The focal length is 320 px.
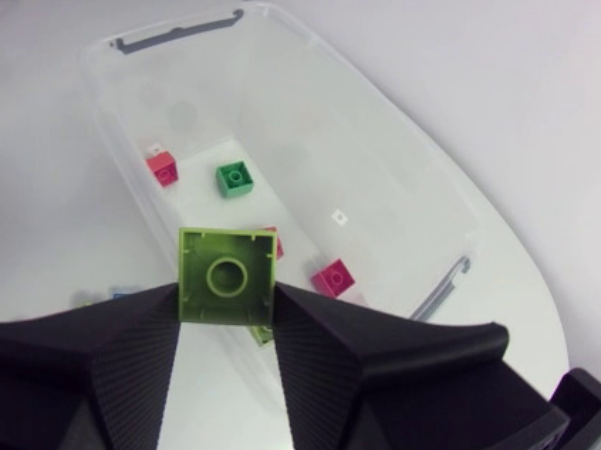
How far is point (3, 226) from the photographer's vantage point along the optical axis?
0.25m

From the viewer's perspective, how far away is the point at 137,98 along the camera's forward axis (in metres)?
0.24

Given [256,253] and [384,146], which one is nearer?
[256,253]

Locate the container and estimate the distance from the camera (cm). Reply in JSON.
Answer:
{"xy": [385, 151], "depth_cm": 24.3}

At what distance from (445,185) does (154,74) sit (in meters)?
0.25

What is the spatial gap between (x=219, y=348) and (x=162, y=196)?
195mm

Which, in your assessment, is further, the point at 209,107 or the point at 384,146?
the point at 209,107

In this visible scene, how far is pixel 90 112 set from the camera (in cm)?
33.8

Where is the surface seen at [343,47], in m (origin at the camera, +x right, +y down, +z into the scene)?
(0.092, -0.318, 0.525)

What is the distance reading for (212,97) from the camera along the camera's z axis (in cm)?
30.7

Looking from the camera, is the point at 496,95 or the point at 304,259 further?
the point at 496,95

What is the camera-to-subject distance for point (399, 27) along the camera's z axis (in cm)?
43.6

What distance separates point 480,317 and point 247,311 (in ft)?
1.41

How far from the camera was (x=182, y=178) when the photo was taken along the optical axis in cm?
34.5

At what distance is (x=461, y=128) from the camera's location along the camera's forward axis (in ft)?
1.60

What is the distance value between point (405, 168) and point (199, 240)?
0.18 meters

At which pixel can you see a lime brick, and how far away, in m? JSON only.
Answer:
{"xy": [225, 274], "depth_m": 0.102}

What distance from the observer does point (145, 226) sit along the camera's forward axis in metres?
0.31

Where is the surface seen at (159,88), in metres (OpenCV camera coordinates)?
(-0.123, -0.124, 0.253)
